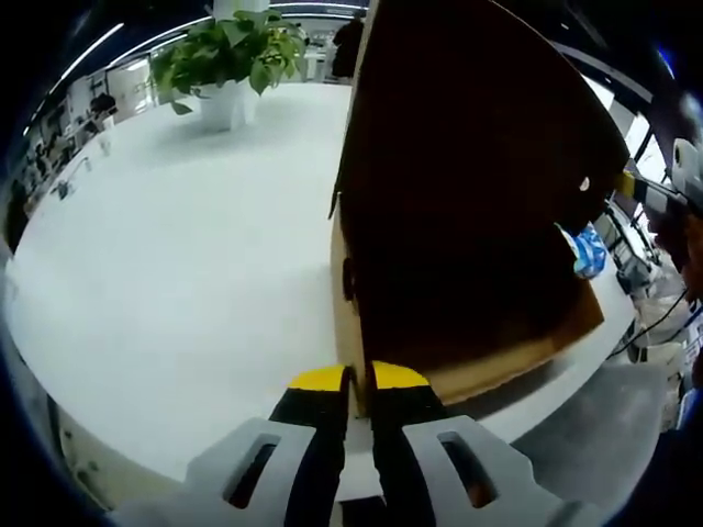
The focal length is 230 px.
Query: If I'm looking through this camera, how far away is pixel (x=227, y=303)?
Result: 7.7 in
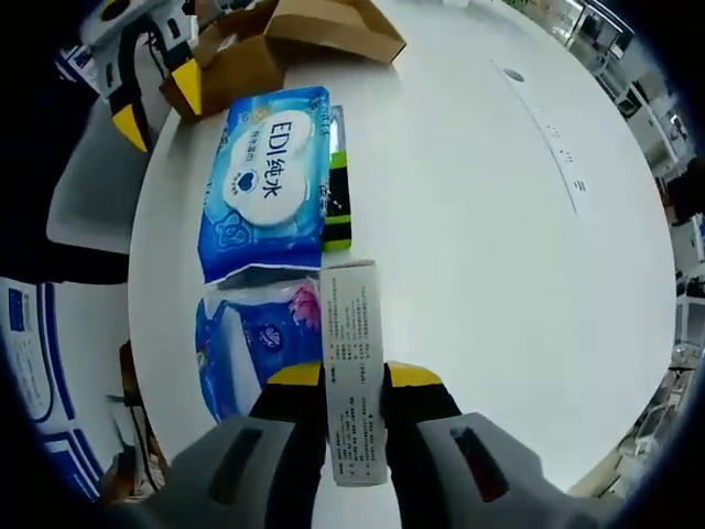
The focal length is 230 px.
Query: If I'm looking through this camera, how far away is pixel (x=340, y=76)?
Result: 8.8 in
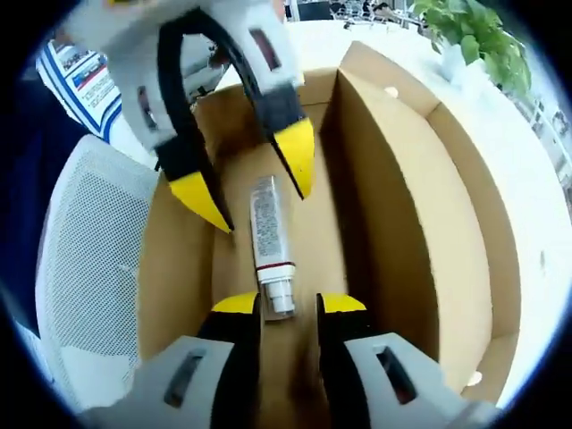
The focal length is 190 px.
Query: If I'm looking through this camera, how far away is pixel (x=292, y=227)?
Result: 6.8 in
